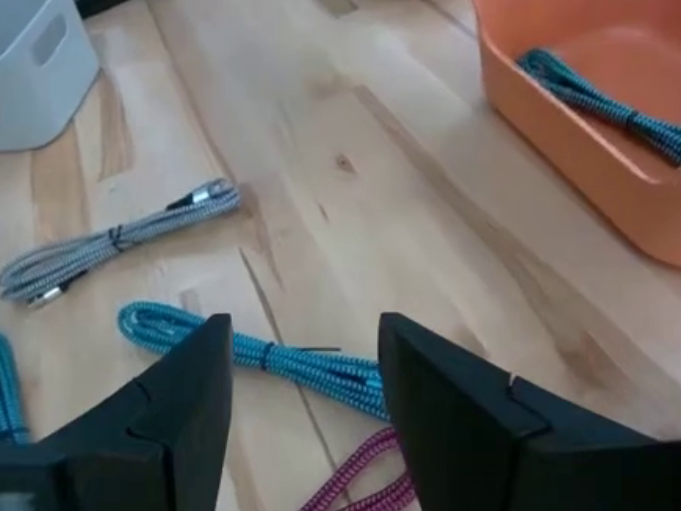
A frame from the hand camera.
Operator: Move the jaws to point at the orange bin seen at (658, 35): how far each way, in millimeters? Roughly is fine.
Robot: right: 235 millimetres, then up: 73 millimetres
